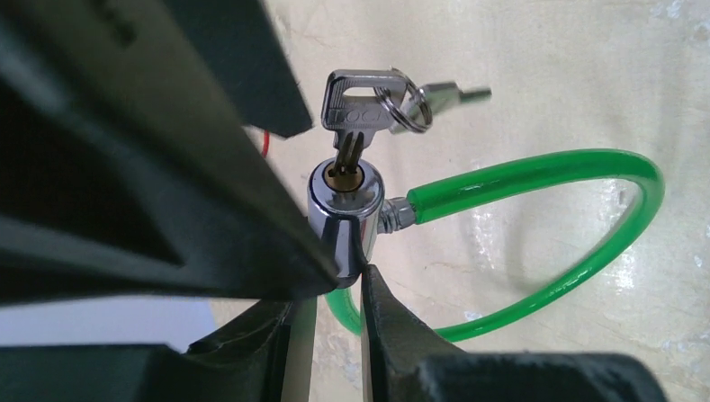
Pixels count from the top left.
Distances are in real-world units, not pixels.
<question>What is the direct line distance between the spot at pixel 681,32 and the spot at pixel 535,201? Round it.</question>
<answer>Around 13 centimeters.</answer>
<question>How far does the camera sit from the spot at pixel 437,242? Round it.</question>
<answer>Close to 36 centimeters.</answer>
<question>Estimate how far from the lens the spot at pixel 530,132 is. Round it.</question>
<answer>Maybe 28 centimeters.</answer>
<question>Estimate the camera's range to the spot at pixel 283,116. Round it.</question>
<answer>The camera is 13 centimeters from the spot at pixel 283,116.</answer>
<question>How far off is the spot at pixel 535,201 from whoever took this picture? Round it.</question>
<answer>Approximately 29 centimeters.</answer>
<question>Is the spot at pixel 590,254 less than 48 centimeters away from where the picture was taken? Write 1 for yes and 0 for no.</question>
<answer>1</answer>
